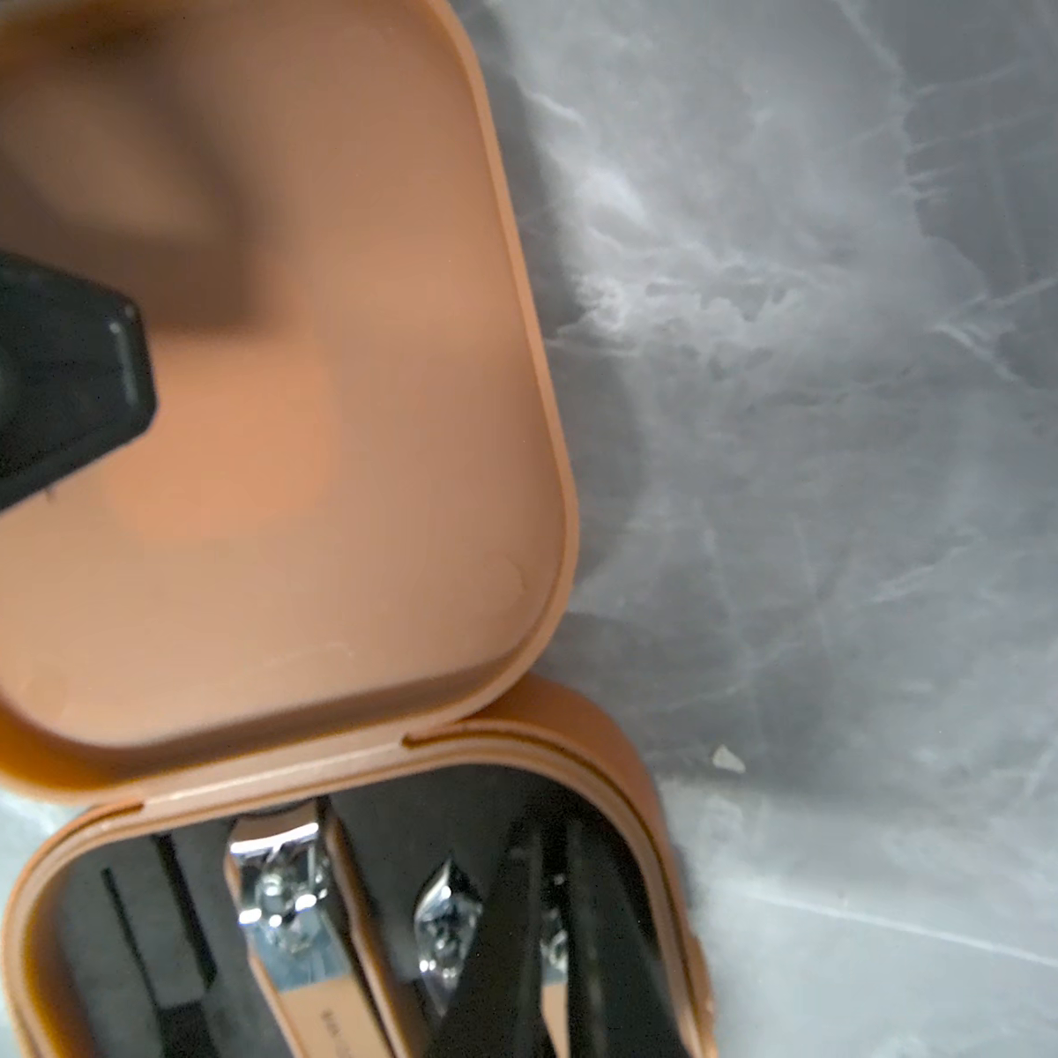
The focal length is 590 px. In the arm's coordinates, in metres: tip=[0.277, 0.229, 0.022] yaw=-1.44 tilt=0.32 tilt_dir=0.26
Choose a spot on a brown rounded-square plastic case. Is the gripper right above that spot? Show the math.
Brown rounded-square plastic case: pixel (545, 733)
Where the gripper would land: (533, 803)
Gap right in the image ~ 0.002 m
Gap up in the image ~ 0.020 m
Image right, in the arm's axes = (cos(yaw), sin(yaw)) = (cos(-1.44), sin(-1.44)) = (0.130, -0.991)
Image up, in the arm's axes = (-sin(yaw), cos(yaw)) = (0.991, 0.130)
Move = gap right * image right + gap up * image up = 0.002 * (0.130, -0.991) + 0.020 * (0.991, 0.130) = (0.020, 0.001) m
Target = tip + move = (0.277, 0.229) + (0.020, 0.001) = (0.297, 0.230) m
Length of the move = sqrt(0.020**2 + 0.001**2) = 0.02002 m
Lined up (within 0.02 m)? 0.02002 >= 0.02, so no
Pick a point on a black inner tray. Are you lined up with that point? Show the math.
Black inner tray: pixel (142, 915)
Where the gripper would land: (533, 803)
Gap right in the image ~ -0.066 m
Gap up in the image ~ -0.012 m
Image right, in the arm's axes = (cos(yaw), sin(yaw)) = (cos(-1.44), sin(-1.44)) = (0.130, -0.991)
Image up, in the arm's axes = (-sin(yaw), cos(yaw)) = (0.991, 0.130)
Move = gap right * image right + gap up * image up = -0.066 * (0.130, -0.991) + (-0.012) * (0.991, 0.130) = (-0.020, 0.064) m
Target = tip + move = (0.277, 0.229) + (-0.020, 0.064) = (0.257, 0.293) m
Length of the move = sqrt((-0.020)**2 + 0.064**2) = 0.067 m
Lined up (within 0.02 m)? 0.067 >= 0.02, so no
